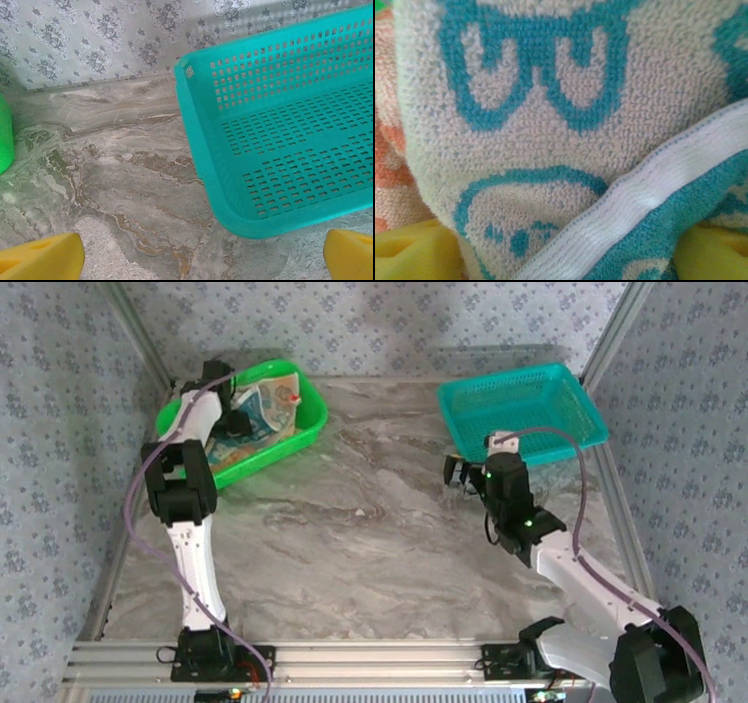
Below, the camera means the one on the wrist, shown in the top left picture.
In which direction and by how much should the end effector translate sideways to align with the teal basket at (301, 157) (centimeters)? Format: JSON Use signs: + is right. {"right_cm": 13.1}
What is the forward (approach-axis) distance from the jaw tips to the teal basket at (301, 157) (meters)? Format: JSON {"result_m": 0.218}
